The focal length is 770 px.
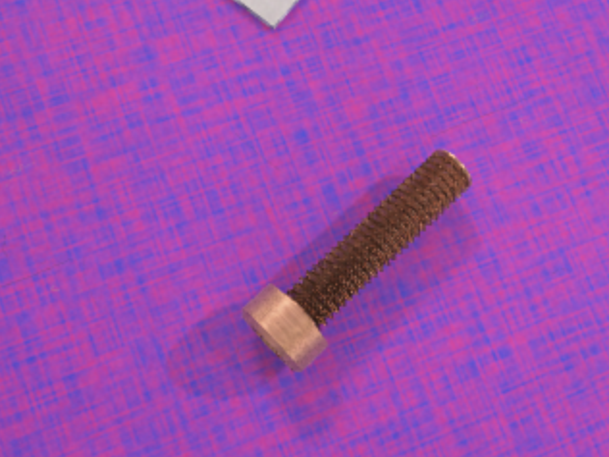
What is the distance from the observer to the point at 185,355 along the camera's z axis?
286 millimetres

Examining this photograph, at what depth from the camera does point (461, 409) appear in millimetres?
286

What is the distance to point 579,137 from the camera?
312 millimetres

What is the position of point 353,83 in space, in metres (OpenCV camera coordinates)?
(0.020, -0.059, 0.312)

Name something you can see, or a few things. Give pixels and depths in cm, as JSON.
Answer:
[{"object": "bolt", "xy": [353, 261], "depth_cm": 27.2}]

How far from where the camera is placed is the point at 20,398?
28.0 cm

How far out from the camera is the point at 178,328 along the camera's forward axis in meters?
0.288

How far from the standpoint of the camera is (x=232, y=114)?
30.7 cm

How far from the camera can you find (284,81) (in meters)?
0.311

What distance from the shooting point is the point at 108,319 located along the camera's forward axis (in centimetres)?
28.8

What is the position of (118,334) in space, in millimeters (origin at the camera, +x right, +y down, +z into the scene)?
(-68, 39, 287)
